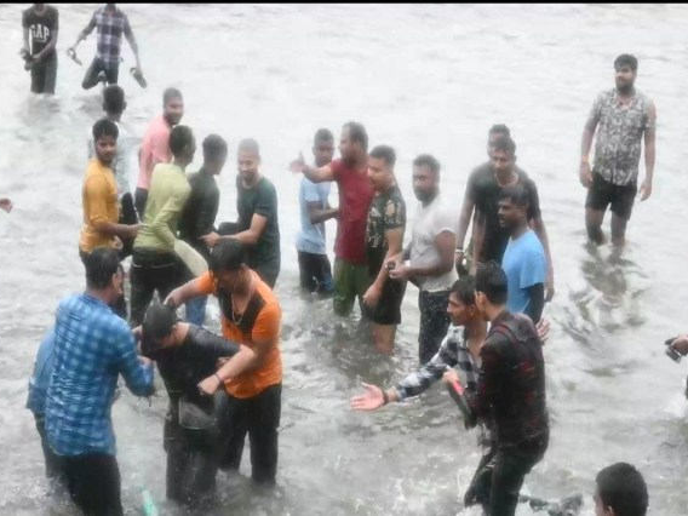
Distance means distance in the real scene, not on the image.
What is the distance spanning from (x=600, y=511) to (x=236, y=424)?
4078mm

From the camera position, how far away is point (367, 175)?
13.9 meters

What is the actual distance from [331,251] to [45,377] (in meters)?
9.16

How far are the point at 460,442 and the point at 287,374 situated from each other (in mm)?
2217

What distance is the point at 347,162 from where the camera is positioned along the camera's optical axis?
46.0ft

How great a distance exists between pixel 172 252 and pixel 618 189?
5.90 metres

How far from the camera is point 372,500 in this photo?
1158cm

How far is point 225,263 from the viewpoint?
989 cm

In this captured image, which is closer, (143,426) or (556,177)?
(143,426)

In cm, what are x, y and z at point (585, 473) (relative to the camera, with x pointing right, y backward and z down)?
(153, -1220, 136)

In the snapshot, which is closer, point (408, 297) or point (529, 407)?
point (529, 407)

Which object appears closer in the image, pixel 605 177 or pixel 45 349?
pixel 45 349

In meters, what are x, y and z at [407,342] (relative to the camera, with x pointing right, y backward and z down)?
(0.52, -15.66, 0.68)

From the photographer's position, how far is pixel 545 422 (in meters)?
9.44

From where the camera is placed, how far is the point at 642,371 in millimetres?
14977

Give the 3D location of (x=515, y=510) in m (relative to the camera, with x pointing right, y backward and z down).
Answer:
(0.92, -10.39, 1.36)

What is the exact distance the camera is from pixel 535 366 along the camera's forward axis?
9.16 m

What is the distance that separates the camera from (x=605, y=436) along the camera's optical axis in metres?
13.1

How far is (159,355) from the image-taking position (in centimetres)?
987

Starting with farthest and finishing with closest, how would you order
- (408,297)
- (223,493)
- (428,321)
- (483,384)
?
(408,297), (428,321), (223,493), (483,384)

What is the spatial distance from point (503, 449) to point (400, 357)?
552cm

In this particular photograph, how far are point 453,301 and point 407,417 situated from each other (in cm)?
379

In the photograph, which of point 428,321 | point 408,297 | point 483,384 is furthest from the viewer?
point 408,297
